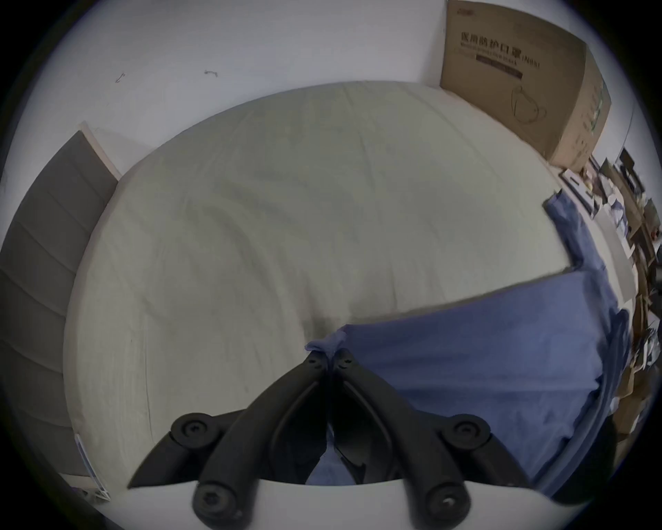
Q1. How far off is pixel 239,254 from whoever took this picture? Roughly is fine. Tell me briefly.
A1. The range from the camera to pixel 239,254 is 7 in.

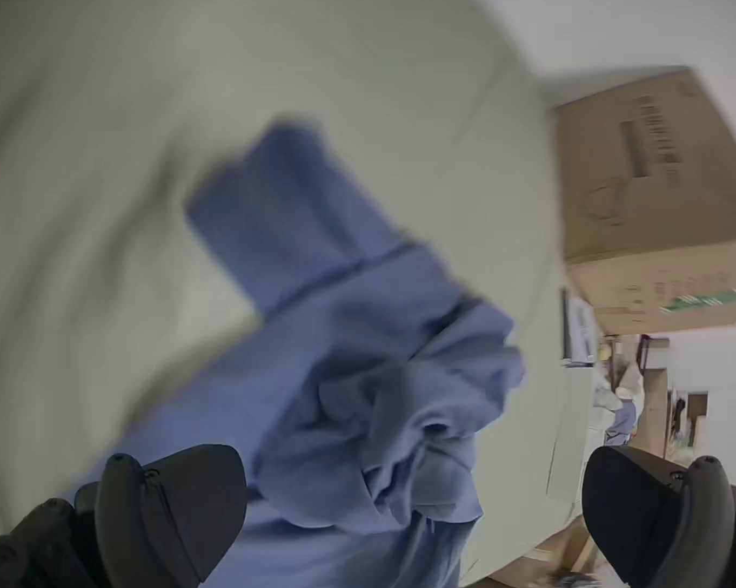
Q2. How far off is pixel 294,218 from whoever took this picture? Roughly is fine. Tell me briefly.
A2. The range from the camera to pixel 294,218 is 8 in.

